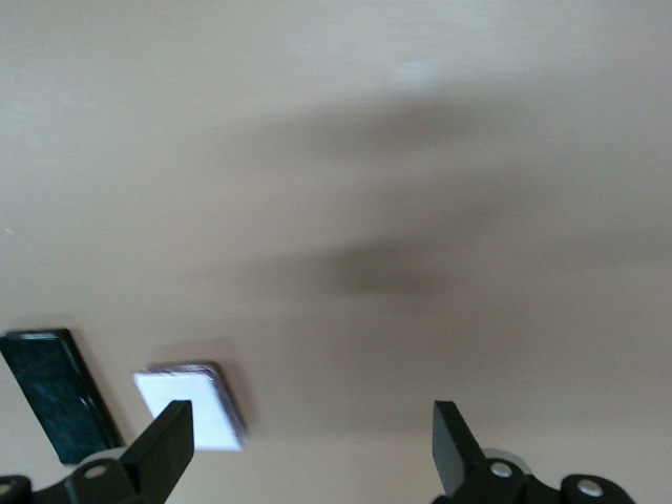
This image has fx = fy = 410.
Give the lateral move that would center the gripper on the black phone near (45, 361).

25.6 cm to the left

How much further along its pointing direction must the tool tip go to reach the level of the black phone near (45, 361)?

19.7 cm

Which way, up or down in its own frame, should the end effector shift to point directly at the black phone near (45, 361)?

down

